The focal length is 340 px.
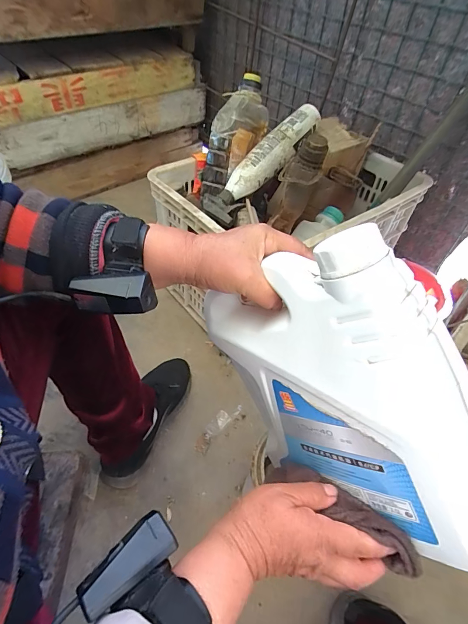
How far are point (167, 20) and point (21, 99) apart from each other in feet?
1.376

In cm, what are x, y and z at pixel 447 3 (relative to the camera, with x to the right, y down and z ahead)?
(40.3, -58.2, 62.9)

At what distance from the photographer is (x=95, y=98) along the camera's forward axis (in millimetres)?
908

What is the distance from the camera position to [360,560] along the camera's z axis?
11.44 inches

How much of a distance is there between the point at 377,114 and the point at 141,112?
66.8 cm

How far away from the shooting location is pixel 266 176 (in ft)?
2.278

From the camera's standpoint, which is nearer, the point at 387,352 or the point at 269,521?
the point at 387,352

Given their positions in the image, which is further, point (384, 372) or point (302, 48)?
point (302, 48)

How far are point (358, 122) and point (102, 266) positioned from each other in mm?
770

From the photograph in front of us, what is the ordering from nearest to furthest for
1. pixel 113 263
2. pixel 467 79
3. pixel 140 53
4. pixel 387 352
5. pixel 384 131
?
pixel 387 352, pixel 113 263, pixel 467 79, pixel 384 131, pixel 140 53

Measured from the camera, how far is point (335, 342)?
25.2 centimetres

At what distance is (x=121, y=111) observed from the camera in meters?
0.974

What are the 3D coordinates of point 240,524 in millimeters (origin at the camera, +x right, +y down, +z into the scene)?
(6, 171, 279)

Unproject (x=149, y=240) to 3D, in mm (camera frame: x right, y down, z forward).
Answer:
(-75, -64, 302)

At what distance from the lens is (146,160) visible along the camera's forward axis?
43.86 inches

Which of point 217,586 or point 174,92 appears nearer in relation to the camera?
point 217,586

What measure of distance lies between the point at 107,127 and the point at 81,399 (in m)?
0.828

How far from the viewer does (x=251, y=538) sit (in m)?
0.272

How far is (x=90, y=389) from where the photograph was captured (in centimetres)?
47.9

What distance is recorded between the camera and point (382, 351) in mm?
229

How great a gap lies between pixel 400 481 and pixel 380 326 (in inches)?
5.23

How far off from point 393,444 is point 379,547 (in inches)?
4.11

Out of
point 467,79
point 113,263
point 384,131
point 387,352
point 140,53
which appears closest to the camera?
point 387,352
